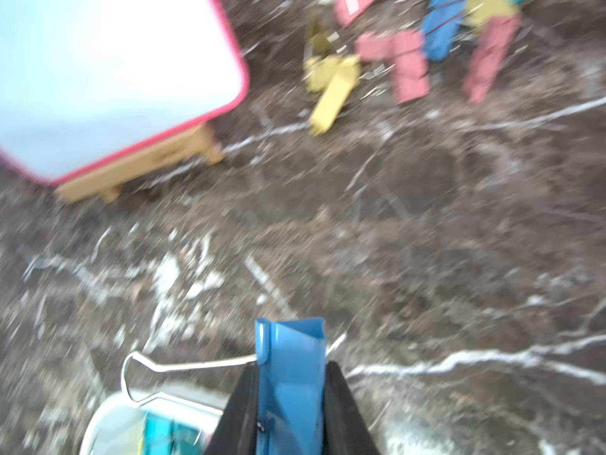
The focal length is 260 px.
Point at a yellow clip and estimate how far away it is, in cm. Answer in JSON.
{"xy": [344, 81], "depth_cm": 25.0}
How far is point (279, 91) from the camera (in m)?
0.296
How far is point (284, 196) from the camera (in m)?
0.271
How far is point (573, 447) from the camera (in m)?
0.175
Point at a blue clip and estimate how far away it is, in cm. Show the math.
Location: (291, 342)
Edges: (258, 390), (323, 390)
Apparent size = 323 − 258 = 65 px
Actual size ≈ 2.0 cm
Depth = focal length × actual size ÷ apparent size = 260 × 2.0 ÷ 65 = 8.0 cm
